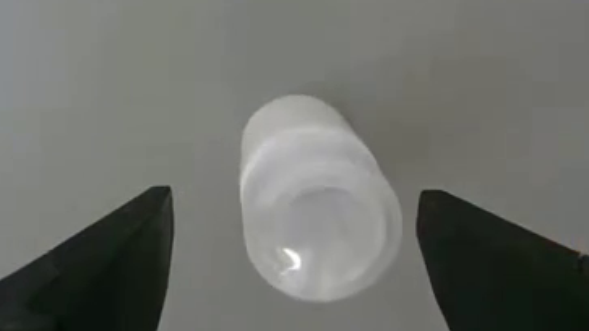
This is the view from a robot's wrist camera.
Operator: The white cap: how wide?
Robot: 0.033 metres
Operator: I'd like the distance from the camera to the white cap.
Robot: 0.108 metres
